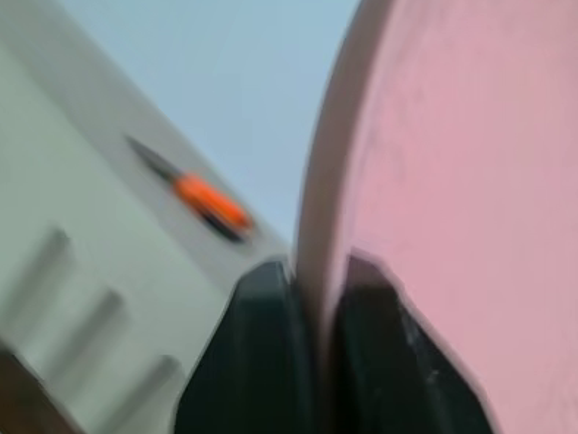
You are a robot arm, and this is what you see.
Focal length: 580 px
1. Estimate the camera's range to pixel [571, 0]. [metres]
roughly 0.164 m
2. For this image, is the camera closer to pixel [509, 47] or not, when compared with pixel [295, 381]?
nope
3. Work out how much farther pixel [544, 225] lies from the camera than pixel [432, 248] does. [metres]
roughly 0.039 m
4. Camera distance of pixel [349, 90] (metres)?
roughly 0.080 m
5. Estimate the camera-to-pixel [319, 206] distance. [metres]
roughly 0.079 m
